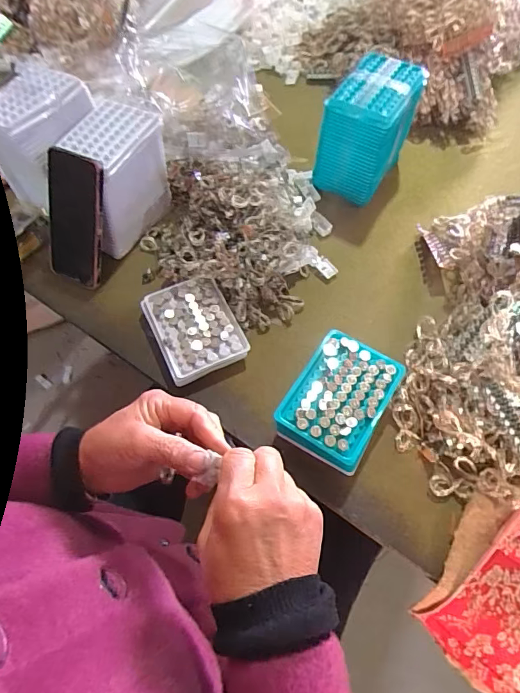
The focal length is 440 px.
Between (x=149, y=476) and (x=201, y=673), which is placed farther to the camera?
(x=149, y=476)

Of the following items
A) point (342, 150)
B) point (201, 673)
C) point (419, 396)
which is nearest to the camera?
point (201, 673)

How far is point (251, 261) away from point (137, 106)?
0.858 ft

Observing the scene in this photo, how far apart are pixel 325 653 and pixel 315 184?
1.943 ft

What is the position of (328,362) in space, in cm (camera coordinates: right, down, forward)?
(7.7, 1.8, 49.1)

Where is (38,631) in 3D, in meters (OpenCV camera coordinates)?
(-0.122, 0.156, 0.239)

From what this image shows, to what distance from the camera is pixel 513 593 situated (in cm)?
41.3

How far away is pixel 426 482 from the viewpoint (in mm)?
469

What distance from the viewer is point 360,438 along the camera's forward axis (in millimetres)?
451

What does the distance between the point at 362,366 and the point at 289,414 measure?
0.099m

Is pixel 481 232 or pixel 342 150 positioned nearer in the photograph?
pixel 481 232

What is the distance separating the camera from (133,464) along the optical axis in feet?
1.179

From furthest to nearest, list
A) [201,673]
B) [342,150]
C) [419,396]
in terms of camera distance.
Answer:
[342,150], [419,396], [201,673]

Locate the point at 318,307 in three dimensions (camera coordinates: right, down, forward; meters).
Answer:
(0.078, -0.053, 0.583)

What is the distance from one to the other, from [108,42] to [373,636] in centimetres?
139.1

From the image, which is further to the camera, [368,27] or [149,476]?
[368,27]

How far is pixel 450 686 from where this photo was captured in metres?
0.936

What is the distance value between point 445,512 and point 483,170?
533mm

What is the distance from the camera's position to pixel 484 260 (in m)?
0.551

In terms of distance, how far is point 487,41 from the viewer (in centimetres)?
71.6

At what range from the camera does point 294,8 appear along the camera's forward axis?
2.830 feet

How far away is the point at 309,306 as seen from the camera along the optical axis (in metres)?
0.581

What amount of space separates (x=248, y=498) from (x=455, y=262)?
17.46 inches
